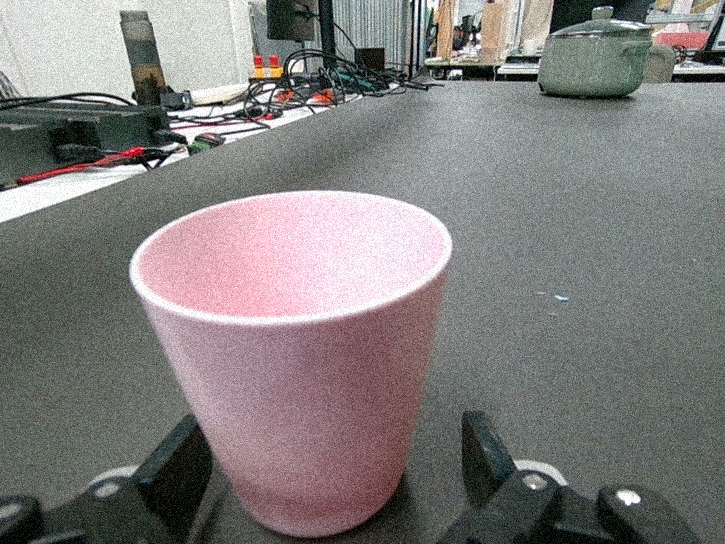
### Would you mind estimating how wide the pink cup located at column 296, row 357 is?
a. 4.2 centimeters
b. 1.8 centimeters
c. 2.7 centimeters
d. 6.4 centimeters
d.

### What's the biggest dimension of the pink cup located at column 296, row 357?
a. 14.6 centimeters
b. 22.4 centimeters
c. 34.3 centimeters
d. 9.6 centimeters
d.

